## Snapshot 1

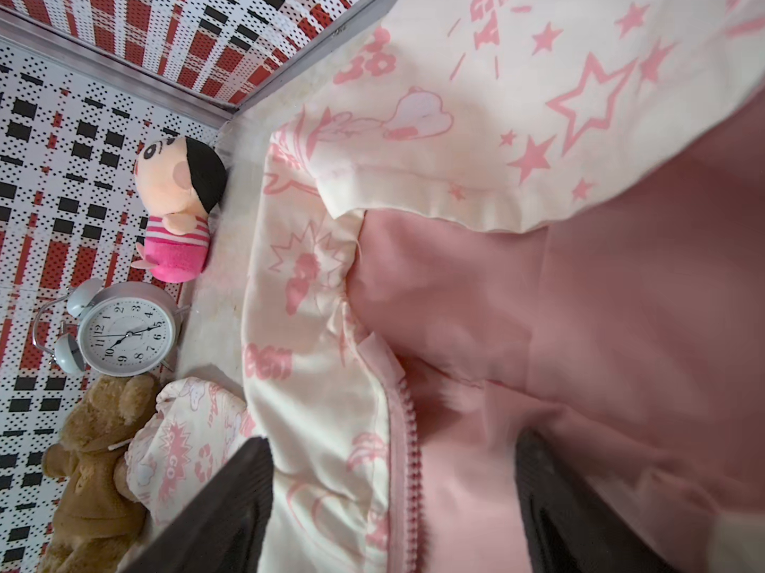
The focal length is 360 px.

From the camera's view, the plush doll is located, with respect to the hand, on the left.
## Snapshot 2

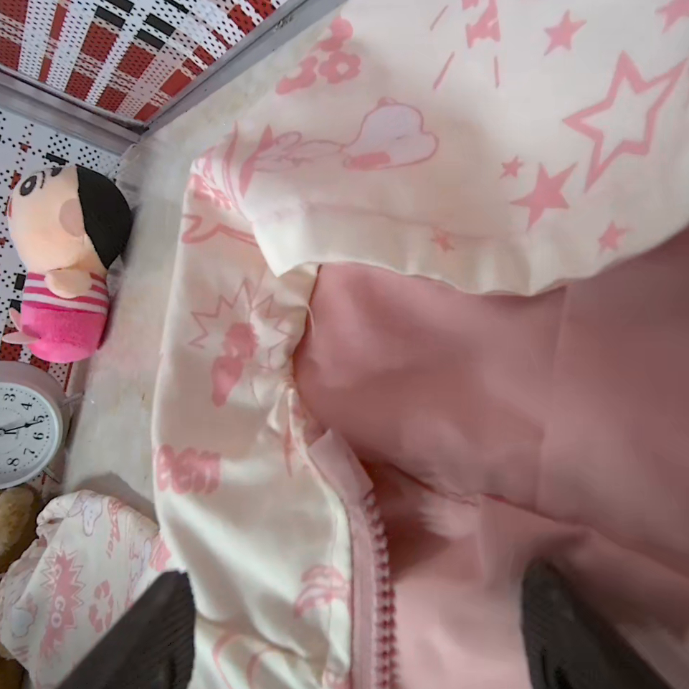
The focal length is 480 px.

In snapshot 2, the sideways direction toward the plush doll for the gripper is left.
